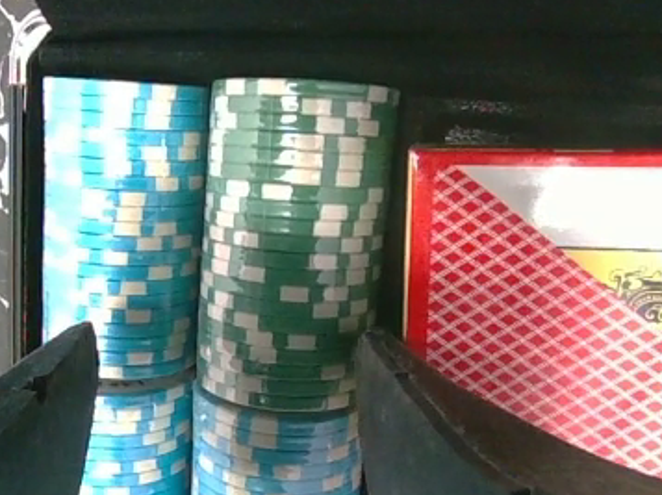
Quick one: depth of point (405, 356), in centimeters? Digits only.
12.6
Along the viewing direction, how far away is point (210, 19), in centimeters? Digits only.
15.0
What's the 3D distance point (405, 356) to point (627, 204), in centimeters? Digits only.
5.0
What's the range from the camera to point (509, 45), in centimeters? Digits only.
13.5
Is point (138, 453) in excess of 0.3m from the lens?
No
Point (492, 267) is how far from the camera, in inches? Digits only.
5.4
